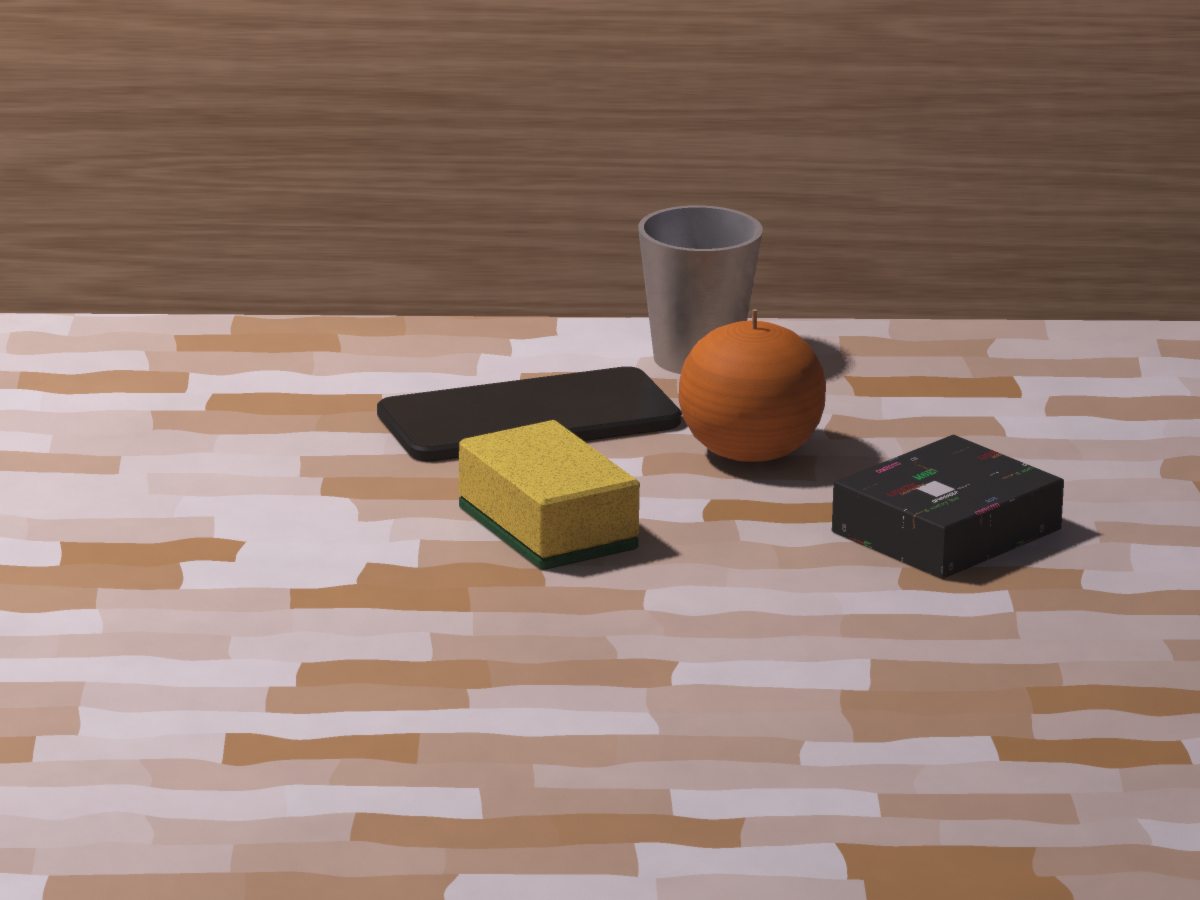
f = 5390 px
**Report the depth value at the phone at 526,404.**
2.82m

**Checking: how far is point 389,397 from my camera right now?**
2.82m

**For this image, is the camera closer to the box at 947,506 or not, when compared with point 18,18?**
Yes

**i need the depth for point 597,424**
2.79m

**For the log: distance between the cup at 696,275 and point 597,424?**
0.11m

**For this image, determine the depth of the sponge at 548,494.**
2.64m

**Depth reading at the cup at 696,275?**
2.84m

